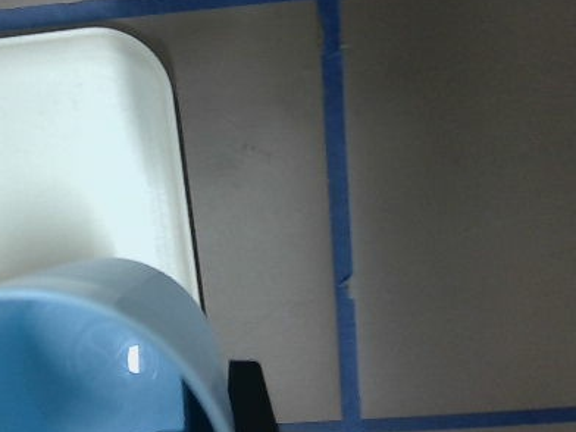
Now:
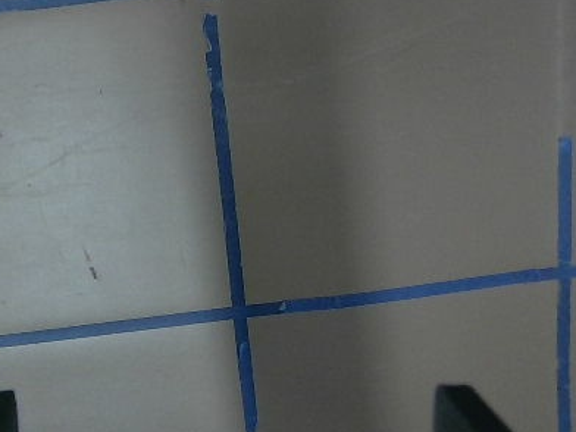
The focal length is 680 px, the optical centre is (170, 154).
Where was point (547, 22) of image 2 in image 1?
out of view
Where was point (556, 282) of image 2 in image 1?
out of view
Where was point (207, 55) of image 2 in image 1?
out of view
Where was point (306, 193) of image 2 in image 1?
out of view
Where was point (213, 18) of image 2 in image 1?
out of view
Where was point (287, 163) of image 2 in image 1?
out of view
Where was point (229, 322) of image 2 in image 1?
out of view
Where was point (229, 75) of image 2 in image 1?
out of view
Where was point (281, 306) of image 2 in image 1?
out of view
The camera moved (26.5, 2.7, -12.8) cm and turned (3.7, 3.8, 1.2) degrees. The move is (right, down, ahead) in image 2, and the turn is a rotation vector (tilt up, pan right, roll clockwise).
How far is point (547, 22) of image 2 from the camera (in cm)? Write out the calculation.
In image 1: out of view, so can't triangulate
Depth ≈ 45.9 cm
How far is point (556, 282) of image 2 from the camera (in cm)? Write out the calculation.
In image 1: out of view, so can't triangulate
Depth ≈ 50.2 cm
